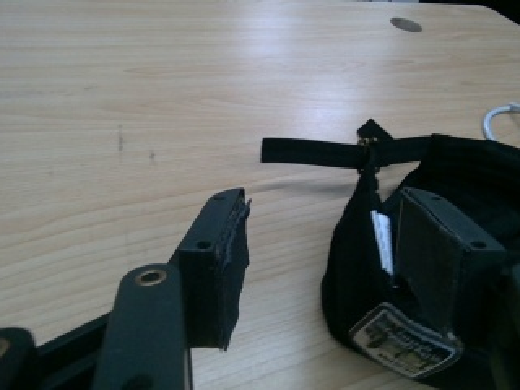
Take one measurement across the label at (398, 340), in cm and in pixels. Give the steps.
True size ≈ 3.3 cm
Opposite edges: (361, 321), (447, 366)
Apparent size = √((447 - 361)² + (366 - 321)²) = 97 px
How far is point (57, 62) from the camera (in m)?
0.307
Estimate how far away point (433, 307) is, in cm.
8.4
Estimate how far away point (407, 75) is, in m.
0.402
